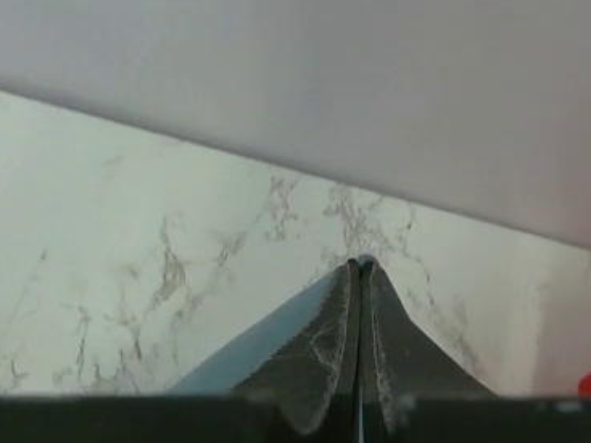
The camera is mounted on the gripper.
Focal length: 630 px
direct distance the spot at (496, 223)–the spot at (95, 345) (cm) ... 24.2
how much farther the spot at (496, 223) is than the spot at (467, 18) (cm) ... 14.3
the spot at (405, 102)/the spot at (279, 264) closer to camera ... spot at (405, 102)
